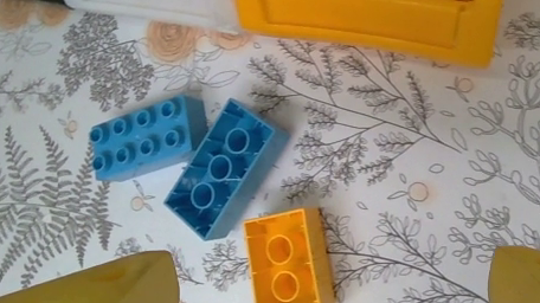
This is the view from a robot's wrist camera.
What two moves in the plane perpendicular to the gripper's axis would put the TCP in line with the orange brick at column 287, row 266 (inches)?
The gripper should go 0.7 inches to the left and 3.4 inches down.
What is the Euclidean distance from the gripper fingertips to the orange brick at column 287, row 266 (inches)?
About 4.9 inches from the orange brick at column 287, row 266.
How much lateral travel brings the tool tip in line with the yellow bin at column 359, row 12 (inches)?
Probably 0.5 inches to the right.
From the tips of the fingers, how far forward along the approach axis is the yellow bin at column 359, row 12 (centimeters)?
12.8 centimeters from the fingertips.
